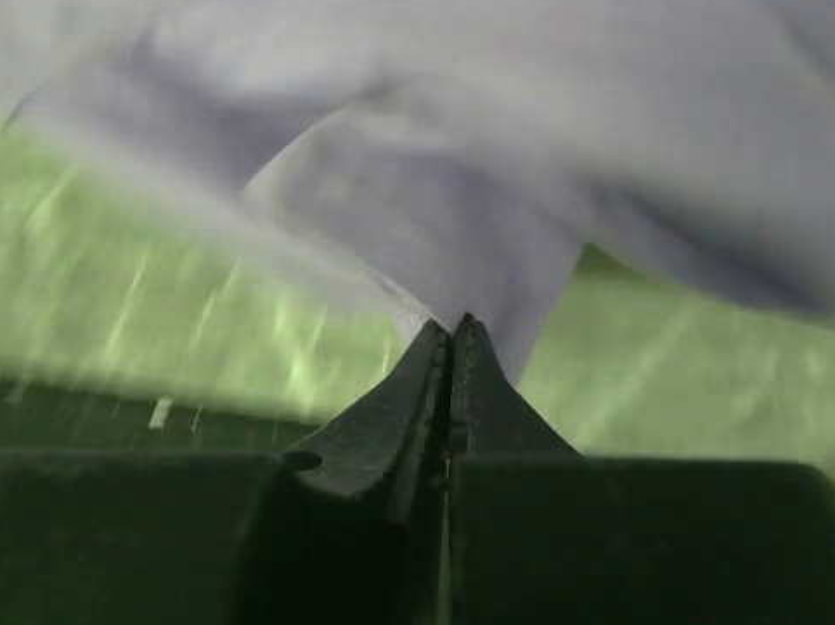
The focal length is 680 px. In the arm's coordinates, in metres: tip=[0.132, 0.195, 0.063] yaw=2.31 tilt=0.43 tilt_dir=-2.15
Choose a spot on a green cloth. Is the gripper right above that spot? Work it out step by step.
Green cloth: pixel (40, 277)
Where the gripper would land: (476, 265)
Error right in the picture ≈ -0.145 m
Error up in the picture ≈ -0.021 m
Picture right, in the arm's axes = (cos(yaw), sin(yaw)) = (cos(2.31), sin(2.31)) = (-0.674, 0.739)
Picture up, in the arm's axes = (-sin(yaw), cos(yaw)) = (-0.739, -0.674)
Move = error right * picture right + error up * picture up = -0.145 * (-0.674, 0.739) + (-0.021) * (-0.739, -0.674) = (0.113, -0.093) m
Goal = tip + move = (0.132, 0.195) + (0.113, -0.093) = (0.245, 0.102) m
Length of the move = sqrt(0.113^2 + (-0.093)^2) = 0.146 m
Lined up (within 0.02 m)? 0.146 >= 0.02, so no
